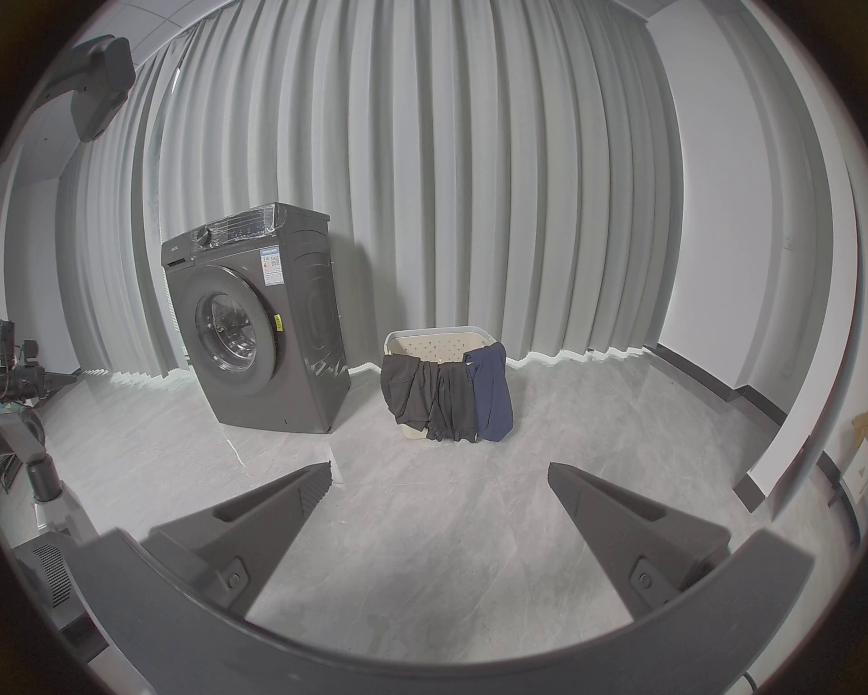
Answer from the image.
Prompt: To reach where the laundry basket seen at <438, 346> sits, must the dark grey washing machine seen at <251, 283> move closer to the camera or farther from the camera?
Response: Farther

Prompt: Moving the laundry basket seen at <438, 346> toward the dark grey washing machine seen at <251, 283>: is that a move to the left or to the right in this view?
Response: Left

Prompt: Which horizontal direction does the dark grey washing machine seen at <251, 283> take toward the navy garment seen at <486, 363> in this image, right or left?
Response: Right

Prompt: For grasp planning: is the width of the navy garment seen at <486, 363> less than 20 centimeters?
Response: Yes

